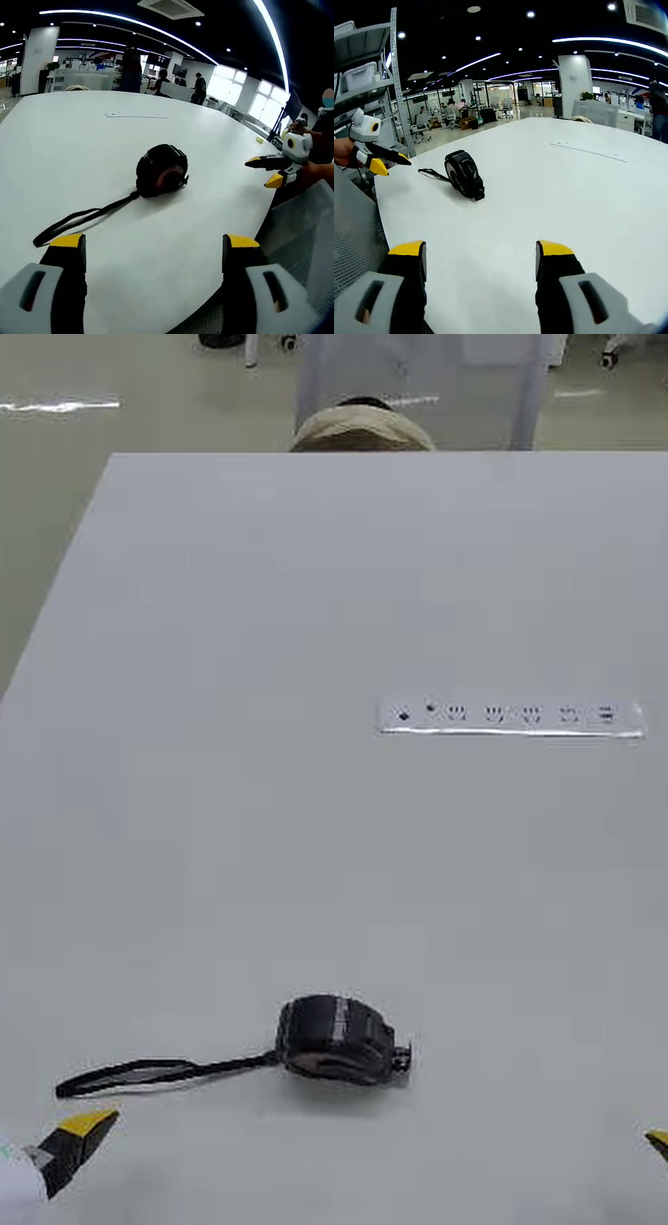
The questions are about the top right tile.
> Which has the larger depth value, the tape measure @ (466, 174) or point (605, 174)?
Point (605, 174) is further away.
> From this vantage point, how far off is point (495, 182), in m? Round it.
The depth is 0.35 meters.
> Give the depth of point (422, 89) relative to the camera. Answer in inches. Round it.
Depth: 187 inches.
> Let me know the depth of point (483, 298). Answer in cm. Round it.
Depth: 12 centimeters.
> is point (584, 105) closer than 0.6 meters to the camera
Nope
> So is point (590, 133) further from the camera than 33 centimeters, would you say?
Yep
